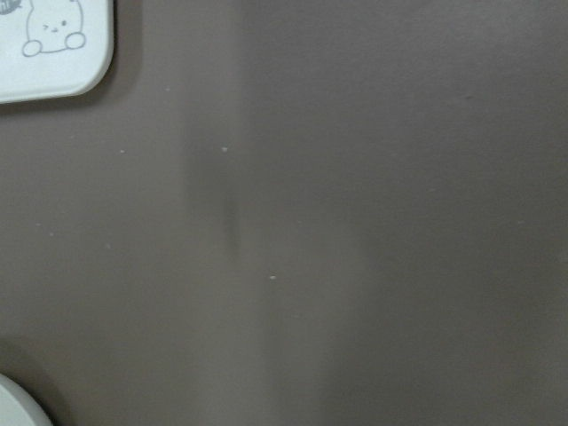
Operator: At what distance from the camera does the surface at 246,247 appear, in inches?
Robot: 10.4 in
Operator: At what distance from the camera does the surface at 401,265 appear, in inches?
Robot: 9.2 in
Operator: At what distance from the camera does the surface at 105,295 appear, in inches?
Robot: 11.8 in
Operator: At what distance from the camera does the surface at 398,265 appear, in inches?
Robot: 9.2 in
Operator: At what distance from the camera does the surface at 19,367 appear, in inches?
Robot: 12.9 in
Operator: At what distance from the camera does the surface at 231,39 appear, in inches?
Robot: 10.3 in
